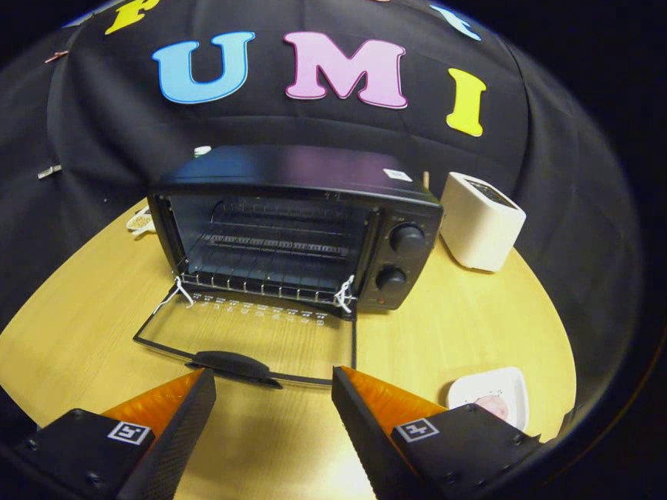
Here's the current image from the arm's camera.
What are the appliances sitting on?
A light wooden table.
What's the distance from my viewpoint to point x=481, y=317?
about 0.362m
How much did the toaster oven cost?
Can't tell from the photo.
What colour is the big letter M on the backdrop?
Pink.
How far does the wooden table at x=85, y=329 lie from the point of view of this shot?
about 0.238m
What is the distance between the camera and the white box-shaped appliance at x=480, y=220?
about 0.429m
